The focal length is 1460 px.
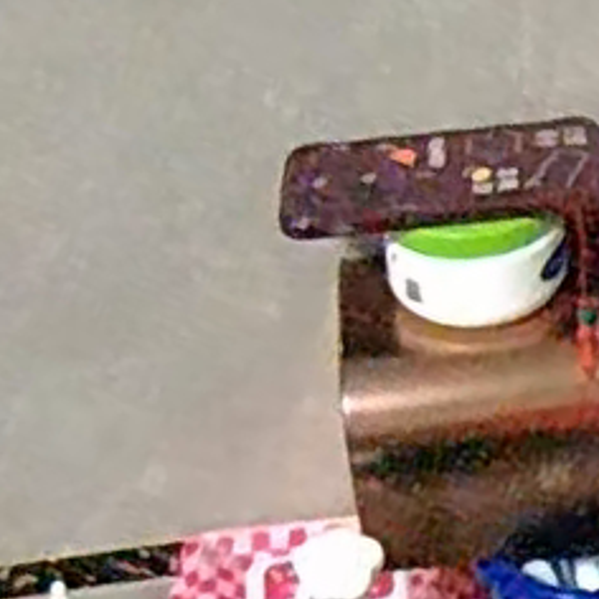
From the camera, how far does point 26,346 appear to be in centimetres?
86.8

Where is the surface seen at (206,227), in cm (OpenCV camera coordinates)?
(-5.0, -4.0, 80.2)

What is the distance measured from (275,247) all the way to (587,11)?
21.2cm

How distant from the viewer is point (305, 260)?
2.617 feet

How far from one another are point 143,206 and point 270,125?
9.0 centimetres

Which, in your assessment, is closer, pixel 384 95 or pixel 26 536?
pixel 384 95

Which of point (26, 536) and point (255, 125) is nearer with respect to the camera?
point (255, 125)

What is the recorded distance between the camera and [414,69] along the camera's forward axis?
742 mm

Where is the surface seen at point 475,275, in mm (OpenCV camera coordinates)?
(87, -12, 722)

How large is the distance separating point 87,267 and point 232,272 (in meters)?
0.081

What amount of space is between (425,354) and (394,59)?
153mm

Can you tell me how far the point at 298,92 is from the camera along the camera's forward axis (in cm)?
74.6

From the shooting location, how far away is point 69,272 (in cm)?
83.5

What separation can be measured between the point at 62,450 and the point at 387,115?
308 mm

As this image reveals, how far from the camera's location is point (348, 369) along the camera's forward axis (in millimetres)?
757

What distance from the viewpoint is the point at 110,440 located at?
0.901 metres

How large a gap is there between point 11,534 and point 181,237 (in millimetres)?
250

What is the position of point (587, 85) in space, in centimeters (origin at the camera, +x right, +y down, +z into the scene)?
(14.9, -11.1, 74.4)

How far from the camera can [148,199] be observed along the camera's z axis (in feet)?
2.618

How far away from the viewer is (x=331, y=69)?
0.738m
